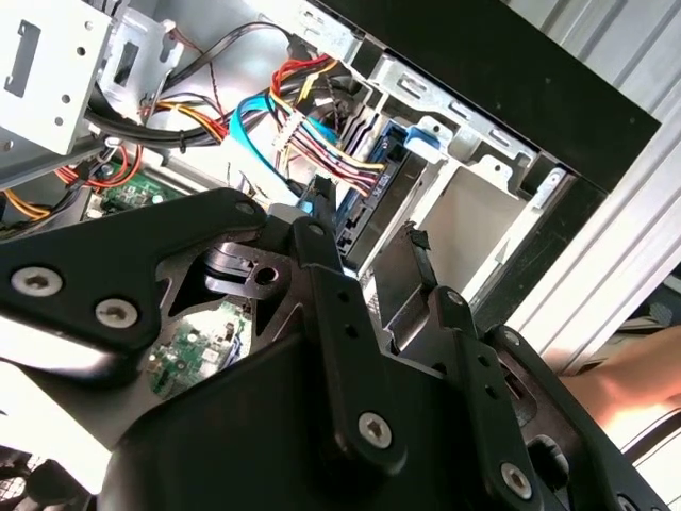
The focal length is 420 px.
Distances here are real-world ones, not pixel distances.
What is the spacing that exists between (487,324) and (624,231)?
27.6cm

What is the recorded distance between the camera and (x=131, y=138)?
259mm

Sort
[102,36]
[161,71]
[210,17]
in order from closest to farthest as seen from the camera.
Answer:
[102,36] → [161,71] → [210,17]

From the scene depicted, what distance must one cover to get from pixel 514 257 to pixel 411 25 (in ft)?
0.378

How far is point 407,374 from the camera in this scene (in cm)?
8.8

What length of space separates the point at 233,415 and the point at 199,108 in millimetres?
295

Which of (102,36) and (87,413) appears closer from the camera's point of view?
(87,413)

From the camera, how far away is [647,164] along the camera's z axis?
37.7 cm

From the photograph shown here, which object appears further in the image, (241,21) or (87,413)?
(241,21)

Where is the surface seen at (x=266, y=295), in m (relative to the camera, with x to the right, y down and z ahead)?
(-0.019, 0.011, 0.111)

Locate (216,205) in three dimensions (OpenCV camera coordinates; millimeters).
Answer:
(-29, -11, 101)

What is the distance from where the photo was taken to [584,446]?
0.289 feet

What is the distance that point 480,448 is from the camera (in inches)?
2.78

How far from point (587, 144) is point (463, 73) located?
6.6 cm

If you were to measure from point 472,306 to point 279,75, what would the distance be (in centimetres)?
14.7

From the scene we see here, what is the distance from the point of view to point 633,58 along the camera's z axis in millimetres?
341

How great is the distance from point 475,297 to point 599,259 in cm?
26.9

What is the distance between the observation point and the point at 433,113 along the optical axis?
189mm

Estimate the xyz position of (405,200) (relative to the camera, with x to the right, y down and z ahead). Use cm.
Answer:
(3.3, -2.6, 21.0)

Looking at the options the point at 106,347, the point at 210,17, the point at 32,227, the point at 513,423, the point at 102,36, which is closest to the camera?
the point at 106,347

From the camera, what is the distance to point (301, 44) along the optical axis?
260mm

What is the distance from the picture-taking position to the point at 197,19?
0.302 metres
